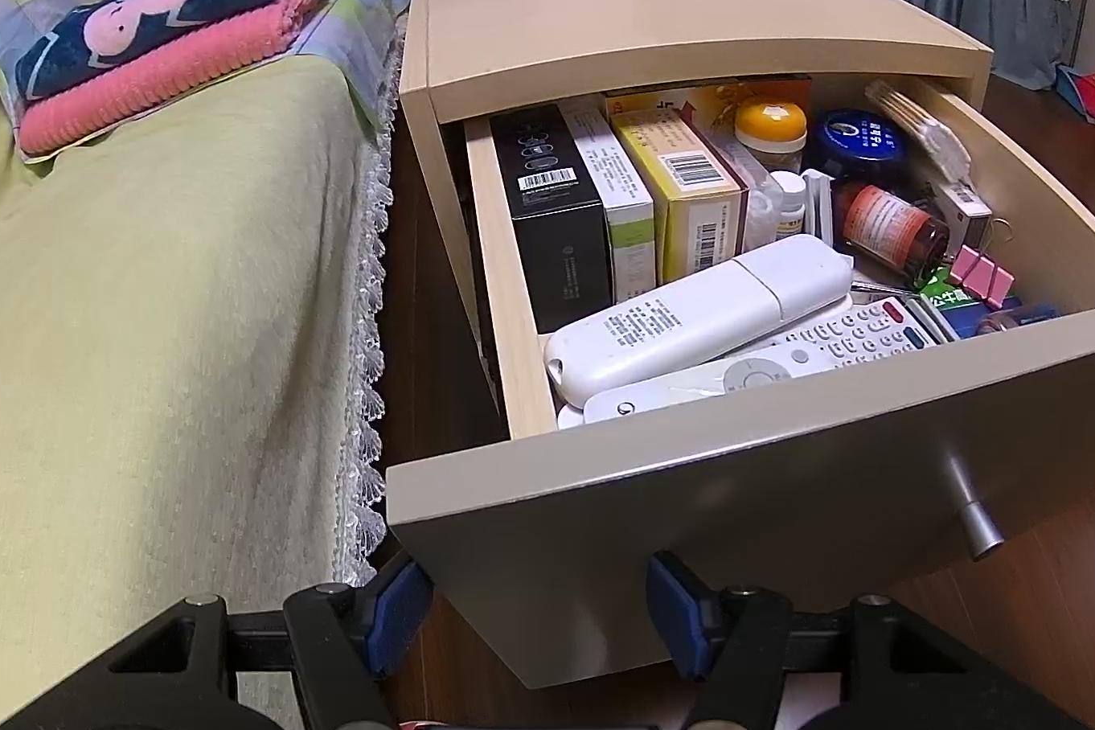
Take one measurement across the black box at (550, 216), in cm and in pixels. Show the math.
Physical size ≈ 4.1 cm
Endpoints: (513, 225), (602, 206)
Size in the image = √((602 - 513)² + (225 - 206)²) = 91 px
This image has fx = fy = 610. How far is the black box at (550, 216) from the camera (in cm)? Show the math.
Distance from the camera = focal length · physical size / size in the image = 610 · 4.1 / 91 = 27.5 cm
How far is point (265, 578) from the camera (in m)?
0.346
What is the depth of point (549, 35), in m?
0.320
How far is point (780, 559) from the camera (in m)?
0.149
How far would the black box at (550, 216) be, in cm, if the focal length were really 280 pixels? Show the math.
Distance from the camera = focal length · physical size / size in the image = 280 · 4.1 / 91 = 12.6 cm
